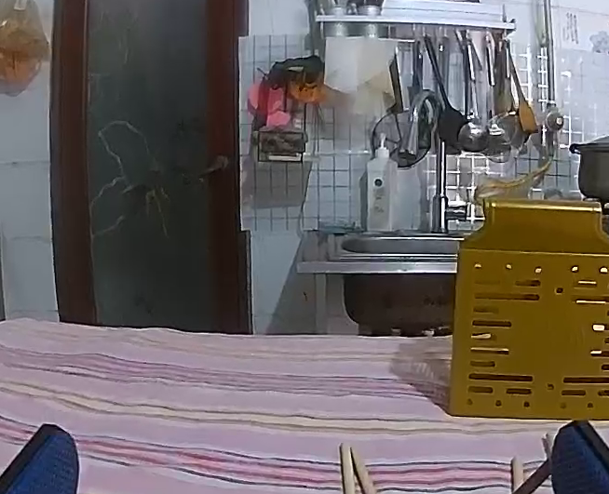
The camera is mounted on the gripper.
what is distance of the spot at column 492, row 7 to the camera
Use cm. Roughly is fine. 161
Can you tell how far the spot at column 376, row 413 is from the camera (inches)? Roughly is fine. 17
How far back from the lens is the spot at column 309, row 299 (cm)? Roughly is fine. 176
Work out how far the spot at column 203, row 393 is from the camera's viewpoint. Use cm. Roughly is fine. 45
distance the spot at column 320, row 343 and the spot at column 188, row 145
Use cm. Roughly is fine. 128
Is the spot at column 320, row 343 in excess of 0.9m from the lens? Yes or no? no
